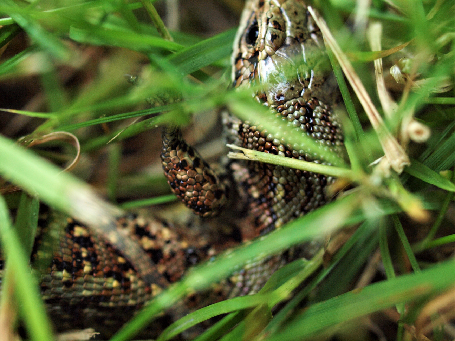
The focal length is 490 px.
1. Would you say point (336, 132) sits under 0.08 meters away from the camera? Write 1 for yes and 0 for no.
1
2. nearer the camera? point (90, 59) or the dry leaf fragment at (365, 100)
The dry leaf fragment at (365, 100).
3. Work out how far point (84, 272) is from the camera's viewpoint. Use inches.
2.0 inches.
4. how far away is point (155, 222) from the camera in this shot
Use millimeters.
59 millimeters.
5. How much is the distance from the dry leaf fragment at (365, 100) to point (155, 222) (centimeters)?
2.8 centimeters.
